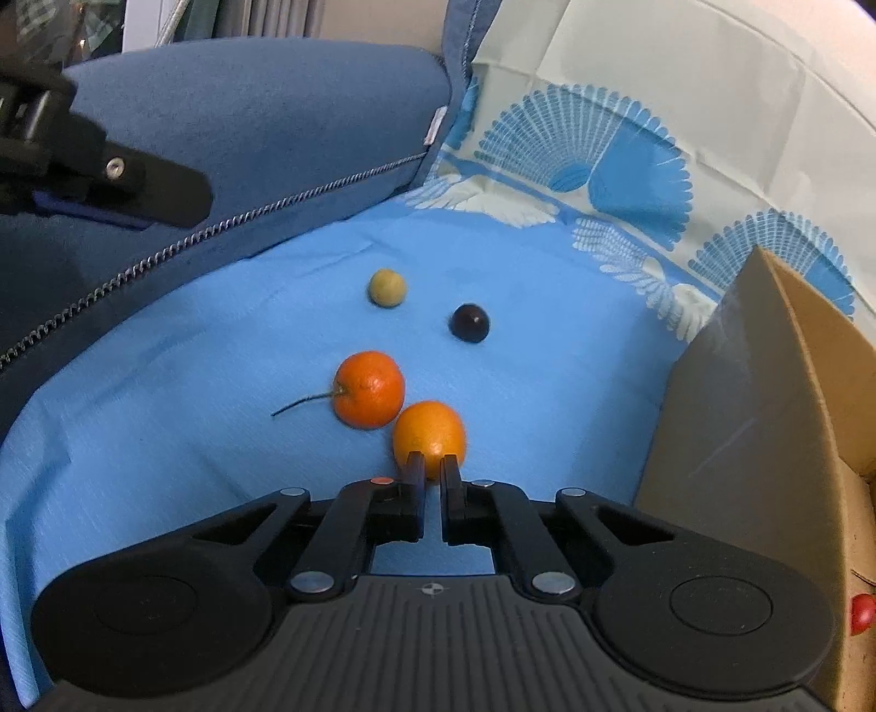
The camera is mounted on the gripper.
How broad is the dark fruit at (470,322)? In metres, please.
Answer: approximately 0.026 metres
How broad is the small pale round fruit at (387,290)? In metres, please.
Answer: approximately 0.027 metres
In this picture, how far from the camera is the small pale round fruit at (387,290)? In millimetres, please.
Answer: approximately 273 millimetres
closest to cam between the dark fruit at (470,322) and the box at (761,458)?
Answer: the box
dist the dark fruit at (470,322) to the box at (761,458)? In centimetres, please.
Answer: approximately 19.5 centimetres
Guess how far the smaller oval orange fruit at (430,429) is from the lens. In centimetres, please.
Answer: approximately 17.9 centimetres
